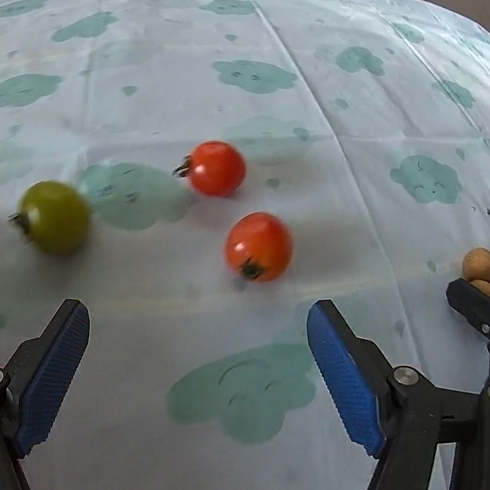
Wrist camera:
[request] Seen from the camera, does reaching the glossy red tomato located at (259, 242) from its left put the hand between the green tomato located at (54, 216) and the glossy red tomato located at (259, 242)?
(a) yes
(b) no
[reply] (a)
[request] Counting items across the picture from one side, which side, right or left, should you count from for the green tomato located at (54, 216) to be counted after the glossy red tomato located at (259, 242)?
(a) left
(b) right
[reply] (b)
